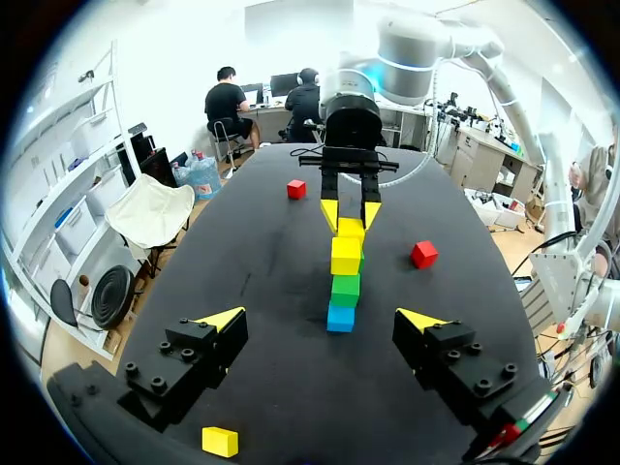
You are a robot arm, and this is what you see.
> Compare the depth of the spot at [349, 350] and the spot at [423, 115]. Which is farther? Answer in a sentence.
Of the spot at [349, 350] and the spot at [423, 115], the more remote from the camera is the spot at [423, 115].
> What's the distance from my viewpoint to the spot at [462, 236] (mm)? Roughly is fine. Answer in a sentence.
The z-distance from the camera to the spot at [462, 236] is 354mm.
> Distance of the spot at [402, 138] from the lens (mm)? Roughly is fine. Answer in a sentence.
In camera coordinates, the spot at [402, 138] has a depth of 2458mm.
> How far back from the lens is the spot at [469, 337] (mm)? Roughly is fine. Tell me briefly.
The depth of the spot at [469, 337] is 57mm.
